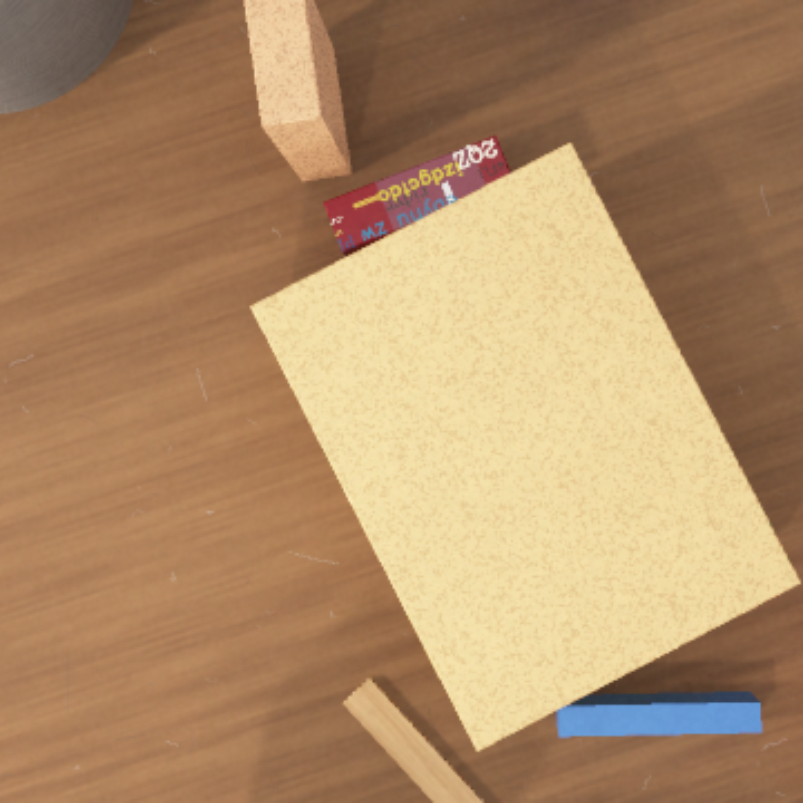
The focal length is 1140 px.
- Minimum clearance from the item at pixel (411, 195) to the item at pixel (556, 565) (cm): 0.5 centimeters
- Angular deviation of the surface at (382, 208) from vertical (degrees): 90°
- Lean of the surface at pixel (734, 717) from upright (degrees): 90°
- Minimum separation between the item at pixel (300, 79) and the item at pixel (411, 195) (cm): 1.4 centimeters
